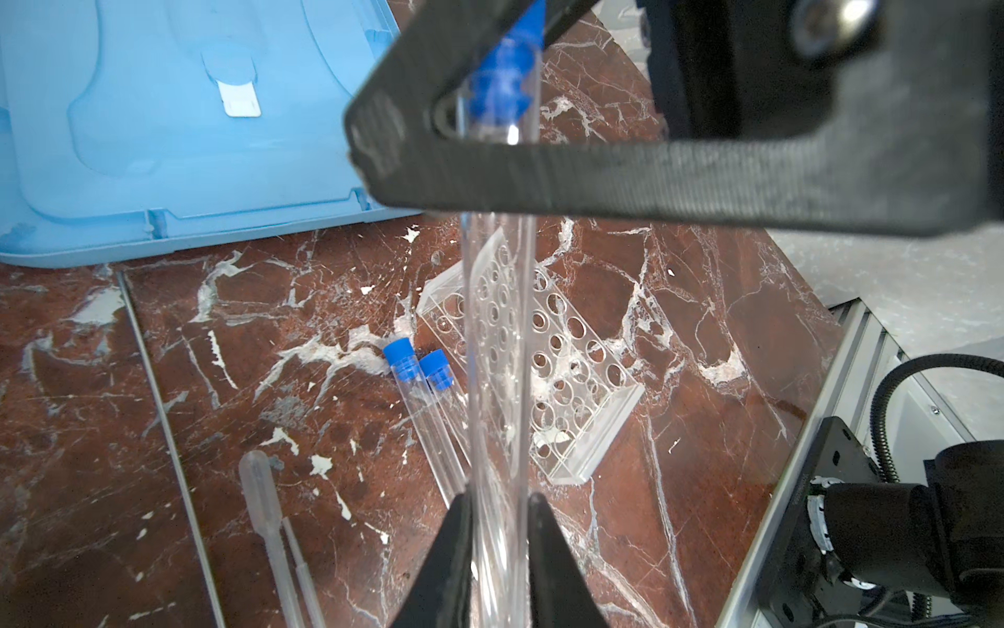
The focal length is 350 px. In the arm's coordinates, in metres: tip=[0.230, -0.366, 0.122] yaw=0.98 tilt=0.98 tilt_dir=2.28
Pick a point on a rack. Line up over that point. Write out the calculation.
Rack: at (575, 391)
Where the gripper would land: (497, 516)
Gap right in the picture ≈ 0.102 m
Gap up in the picture ≈ 0.067 m
Picture right, in the arm's axes = (cos(yaw), sin(yaw)) = (cos(0.98), sin(0.98)) = (0.557, 0.830)
Picture up, in the arm's axes = (-sin(yaw), cos(yaw)) = (-0.830, 0.557)
Move = gap right × picture right + gap up × picture up = 0.102 × (0.557, 0.830) + 0.067 × (-0.830, 0.557) = (0.001, 0.122) m
Target = tip + move = (0.230, -0.366) + (0.001, 0.122) = (0.231, -0.244) m
Length of the move = √(0.001² + 0.122²) = 0.122 m
Lined up to begin with (within 0.02 m)? 0.122 ≥ 0.02, so no
